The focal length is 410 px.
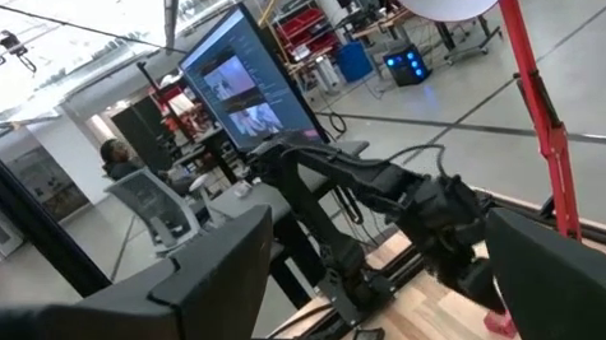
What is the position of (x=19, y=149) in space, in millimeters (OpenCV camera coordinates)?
(-3341, -251, 5212)

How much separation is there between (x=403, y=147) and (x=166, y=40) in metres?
3.135

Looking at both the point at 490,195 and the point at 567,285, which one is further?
the point at 490,195

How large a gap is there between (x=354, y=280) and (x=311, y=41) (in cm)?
533.1

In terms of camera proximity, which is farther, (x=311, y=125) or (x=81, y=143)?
(x=81, y=143)

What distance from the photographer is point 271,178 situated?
782 mm

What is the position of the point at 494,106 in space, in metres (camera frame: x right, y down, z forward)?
(1.735, -0.578, 3.572)

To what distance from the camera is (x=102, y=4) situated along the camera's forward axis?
4310 millimetres

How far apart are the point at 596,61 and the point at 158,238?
12.626ft

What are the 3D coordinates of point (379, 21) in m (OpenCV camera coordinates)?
(1.080, -2.100, 5.653)

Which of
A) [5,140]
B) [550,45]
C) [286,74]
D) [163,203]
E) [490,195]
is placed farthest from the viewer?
[5,140]

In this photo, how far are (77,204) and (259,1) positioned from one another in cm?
349.3

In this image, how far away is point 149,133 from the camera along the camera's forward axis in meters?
4.815

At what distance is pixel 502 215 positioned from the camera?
94 mm

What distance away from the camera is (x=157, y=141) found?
15.104ft

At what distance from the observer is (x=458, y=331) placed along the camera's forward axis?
0.711m

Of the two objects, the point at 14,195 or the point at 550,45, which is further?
the point at 550,45

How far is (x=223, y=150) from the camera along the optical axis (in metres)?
3.822

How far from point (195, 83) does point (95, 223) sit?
480.6 cm

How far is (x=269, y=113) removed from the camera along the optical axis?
1268 millimetres

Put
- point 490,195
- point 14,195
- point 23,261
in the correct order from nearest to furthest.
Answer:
point 14,195
point 490,195
point 23,261

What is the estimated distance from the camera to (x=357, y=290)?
2.855 ft

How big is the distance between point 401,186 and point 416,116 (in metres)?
4.002
